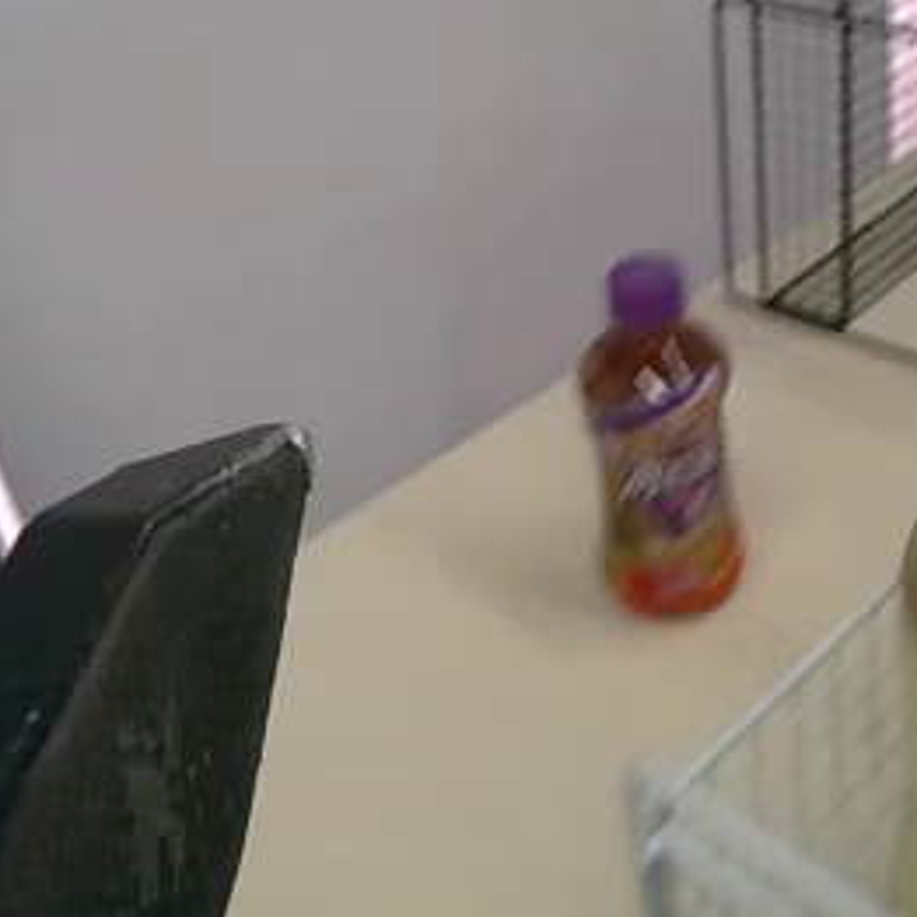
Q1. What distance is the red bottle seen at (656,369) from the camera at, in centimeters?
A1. about 52.0 cm

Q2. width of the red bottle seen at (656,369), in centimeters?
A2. about 4.8 cm

